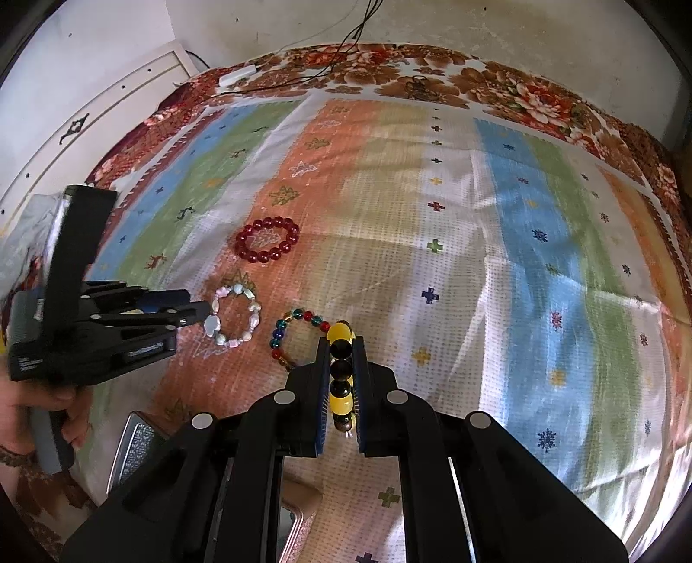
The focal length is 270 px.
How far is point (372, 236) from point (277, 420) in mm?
229

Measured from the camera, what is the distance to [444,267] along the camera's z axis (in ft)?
0.805

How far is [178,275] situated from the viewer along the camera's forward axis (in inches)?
10.58

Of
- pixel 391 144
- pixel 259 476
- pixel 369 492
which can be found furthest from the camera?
pixel 391 144

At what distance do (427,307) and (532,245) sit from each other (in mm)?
159

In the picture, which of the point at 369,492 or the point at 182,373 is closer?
the point at 369,492

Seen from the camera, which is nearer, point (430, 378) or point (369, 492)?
point (369, 492)

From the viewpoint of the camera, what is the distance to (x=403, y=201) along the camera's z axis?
0.977 feet

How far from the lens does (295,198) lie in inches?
12.67

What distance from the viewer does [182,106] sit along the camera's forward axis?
626 millimetres

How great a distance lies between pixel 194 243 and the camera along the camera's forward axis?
294 millimetres

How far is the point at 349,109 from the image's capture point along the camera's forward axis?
453 mm

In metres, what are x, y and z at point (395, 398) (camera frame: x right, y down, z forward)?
(0.016, 0.036, 0.078)

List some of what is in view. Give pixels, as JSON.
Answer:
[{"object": "white cabinet", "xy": [108, 113]}, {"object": "cable", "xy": [329, 65]}]

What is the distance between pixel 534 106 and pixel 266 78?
0.789 meters

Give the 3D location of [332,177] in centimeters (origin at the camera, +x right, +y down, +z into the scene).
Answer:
(-1.7, -14.2, 33.7)

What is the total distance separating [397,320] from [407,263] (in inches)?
2.37

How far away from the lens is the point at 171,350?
132 mm
